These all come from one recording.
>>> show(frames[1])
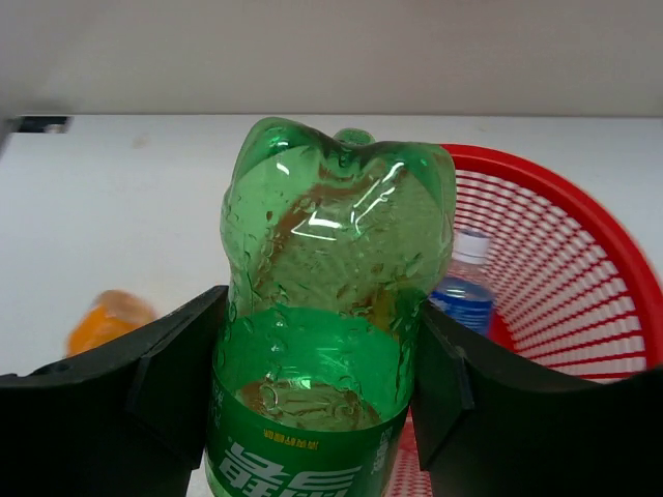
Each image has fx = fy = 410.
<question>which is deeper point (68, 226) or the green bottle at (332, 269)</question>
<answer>Point (68, 226).</answer>
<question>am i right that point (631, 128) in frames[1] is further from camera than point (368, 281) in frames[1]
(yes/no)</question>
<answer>Yes.</answer>
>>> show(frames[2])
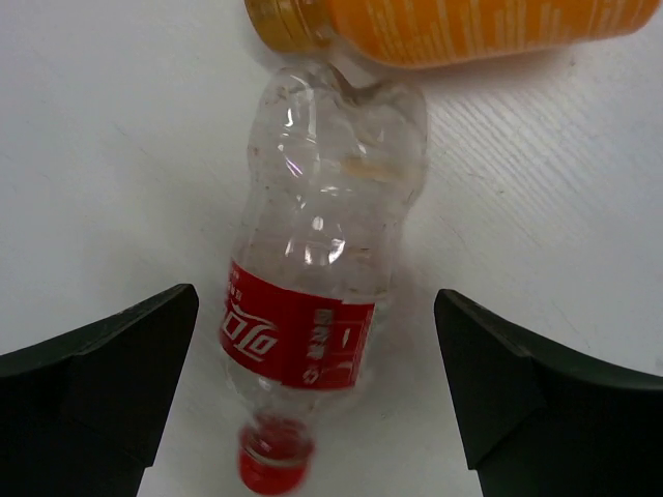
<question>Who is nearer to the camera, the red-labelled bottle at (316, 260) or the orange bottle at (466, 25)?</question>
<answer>The orange bottle.</answer>
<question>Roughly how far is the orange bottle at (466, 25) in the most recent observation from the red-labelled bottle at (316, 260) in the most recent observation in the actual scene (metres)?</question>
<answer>0.087 m.</answer>
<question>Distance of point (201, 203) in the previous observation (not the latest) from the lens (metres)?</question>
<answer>0.578 m.</answer>
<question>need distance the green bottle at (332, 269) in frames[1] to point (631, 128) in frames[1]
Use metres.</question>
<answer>0.551 m.</answer>
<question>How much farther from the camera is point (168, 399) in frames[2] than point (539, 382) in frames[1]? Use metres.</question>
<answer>0.062 m.</answer>
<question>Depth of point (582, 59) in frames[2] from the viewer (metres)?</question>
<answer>0.155 m.</answer>
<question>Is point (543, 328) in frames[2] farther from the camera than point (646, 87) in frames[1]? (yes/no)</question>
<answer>No.</answer>
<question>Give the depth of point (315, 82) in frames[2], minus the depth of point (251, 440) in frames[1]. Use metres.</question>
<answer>0.065 m.</answer>
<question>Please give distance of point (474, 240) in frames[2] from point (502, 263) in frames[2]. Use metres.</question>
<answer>0.016 m.</answer>
